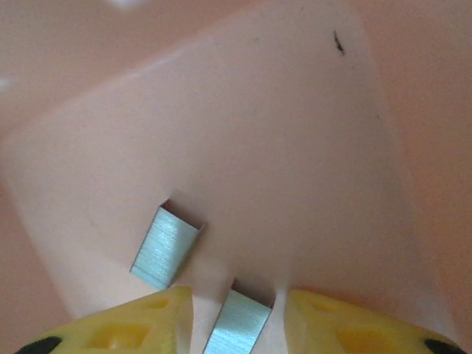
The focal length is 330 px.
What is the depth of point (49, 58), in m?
0.091
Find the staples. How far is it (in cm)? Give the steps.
Pixel: (237, 330)
Edges: (217, 318), (257, 338)
Size in pixels = √((257 - 217)² + (338 - 318)²) = 45 px
Real size ≈ 1.2 cm
Distance from the camera = focal length × real size / size in pixels = 330 × 1.2 / 45 = 8.8 cm
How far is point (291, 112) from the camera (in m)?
0.076
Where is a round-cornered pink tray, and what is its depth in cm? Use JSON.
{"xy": [305, 150], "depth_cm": 7.7}
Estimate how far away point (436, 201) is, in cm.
7.4
